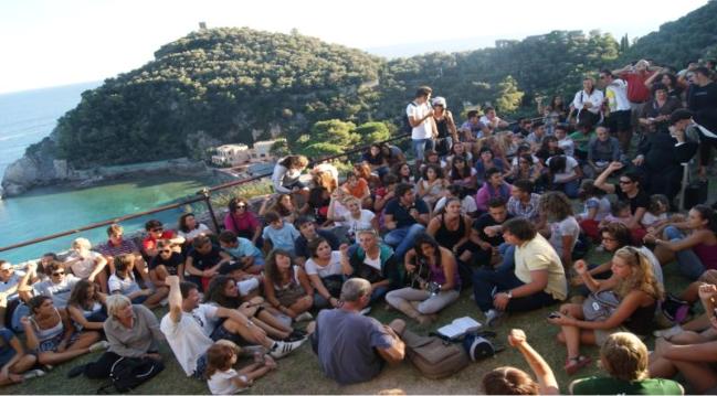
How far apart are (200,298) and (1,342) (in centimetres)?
203

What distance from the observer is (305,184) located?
8.17 metres

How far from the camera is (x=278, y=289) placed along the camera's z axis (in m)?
5.40

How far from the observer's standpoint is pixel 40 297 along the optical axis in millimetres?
5207

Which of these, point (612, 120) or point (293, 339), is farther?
point (612, 120)

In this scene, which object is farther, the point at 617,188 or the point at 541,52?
the point at 541,52

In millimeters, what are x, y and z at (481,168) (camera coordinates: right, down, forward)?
(1916, -466, 7590)

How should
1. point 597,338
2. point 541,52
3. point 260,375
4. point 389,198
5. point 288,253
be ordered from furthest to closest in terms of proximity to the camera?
point 541,52
point 389,198
point 288,253
point 260,375
point 597,338

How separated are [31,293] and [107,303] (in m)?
1.93

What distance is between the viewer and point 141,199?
72250 millimetres

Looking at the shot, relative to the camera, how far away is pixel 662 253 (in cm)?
466

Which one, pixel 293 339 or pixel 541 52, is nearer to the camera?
pixel 293 339

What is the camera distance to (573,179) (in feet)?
23.6

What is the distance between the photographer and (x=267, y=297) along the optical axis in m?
5.34

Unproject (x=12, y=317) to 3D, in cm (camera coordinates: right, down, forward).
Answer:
(-396, 137, 557)

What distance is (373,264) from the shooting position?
17.5ft

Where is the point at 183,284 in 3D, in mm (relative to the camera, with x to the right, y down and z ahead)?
(-1684, 832, 4688)

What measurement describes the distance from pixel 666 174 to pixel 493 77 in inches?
2647

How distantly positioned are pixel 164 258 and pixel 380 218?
2943 mm

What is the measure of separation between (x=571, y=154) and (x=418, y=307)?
4.60 metres

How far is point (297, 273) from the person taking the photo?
5.46 metres

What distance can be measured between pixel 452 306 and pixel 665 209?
8.32 feet

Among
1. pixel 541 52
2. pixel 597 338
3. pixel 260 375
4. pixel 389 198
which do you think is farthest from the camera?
pixel 541 52
